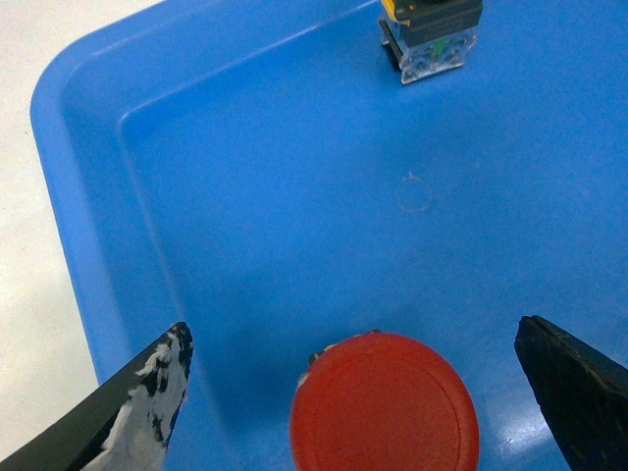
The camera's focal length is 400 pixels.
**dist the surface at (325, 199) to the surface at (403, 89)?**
6.6 centimeters.

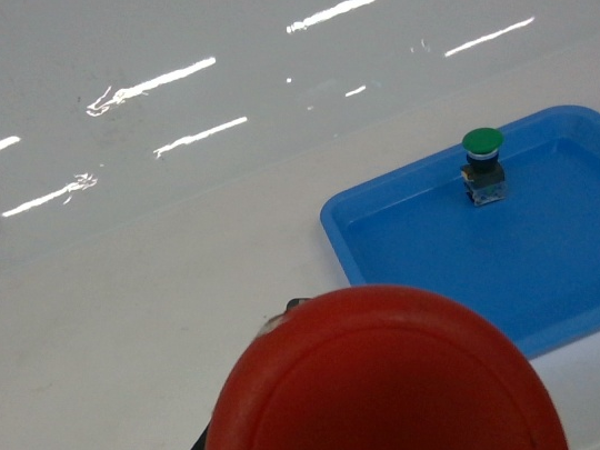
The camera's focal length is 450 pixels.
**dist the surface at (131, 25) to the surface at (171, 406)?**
47.7 centimeters.

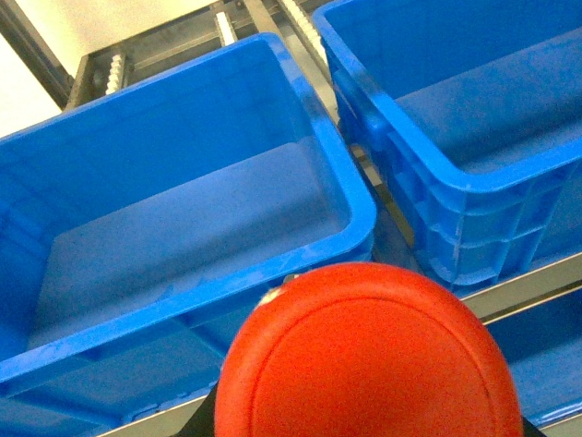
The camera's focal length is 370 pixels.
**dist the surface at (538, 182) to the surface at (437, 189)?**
6.0 centimeters.

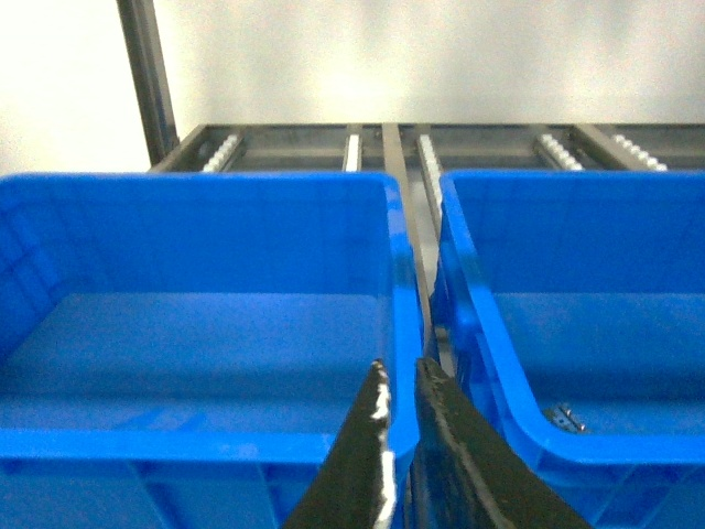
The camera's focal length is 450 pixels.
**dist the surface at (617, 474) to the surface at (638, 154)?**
95.4 centimeters.

